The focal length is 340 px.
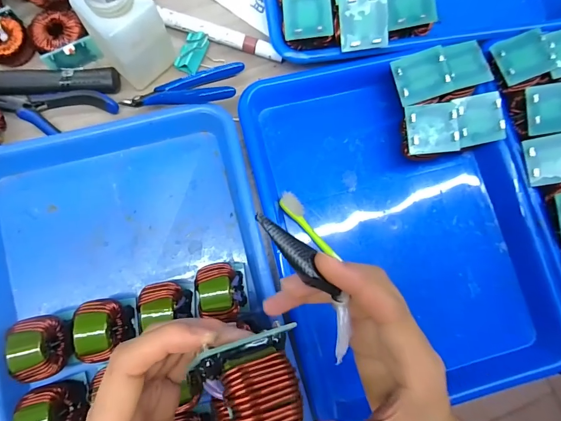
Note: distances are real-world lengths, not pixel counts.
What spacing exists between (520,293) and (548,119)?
0.555 feet

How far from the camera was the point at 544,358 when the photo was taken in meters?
0.32

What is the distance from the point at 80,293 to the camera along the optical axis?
309 mm

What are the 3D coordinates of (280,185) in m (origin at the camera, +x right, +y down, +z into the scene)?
(-0.001, -0.025, 0.342)

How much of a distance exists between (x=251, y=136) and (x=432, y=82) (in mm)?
175

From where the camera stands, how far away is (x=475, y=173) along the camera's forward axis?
1.190 ft

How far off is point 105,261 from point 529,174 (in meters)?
0.41

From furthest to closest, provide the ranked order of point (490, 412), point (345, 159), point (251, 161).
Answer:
point (490, 412) > point (345, 159) > point (251, 161)

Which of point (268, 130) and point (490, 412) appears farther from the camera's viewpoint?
point (490, 412)

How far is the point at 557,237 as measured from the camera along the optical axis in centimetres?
32.6

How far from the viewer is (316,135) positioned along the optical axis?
35.9cm

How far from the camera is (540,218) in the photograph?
33.2 centimetres

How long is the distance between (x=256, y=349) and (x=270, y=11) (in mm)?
326

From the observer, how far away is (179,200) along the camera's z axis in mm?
331

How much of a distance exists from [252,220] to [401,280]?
0.527 ft

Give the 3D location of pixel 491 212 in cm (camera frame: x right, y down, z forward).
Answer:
(21.5, 0.2, 35.3)

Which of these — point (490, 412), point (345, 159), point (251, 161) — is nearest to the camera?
point (251, 161)

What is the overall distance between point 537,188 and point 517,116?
8.0cm

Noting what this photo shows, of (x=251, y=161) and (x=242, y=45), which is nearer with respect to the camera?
(x=251, y=161)

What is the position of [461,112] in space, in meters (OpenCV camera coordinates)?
(0.166, -0.090, 0.321)

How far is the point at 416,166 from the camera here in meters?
0.36

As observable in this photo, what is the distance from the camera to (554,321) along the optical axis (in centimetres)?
32.2
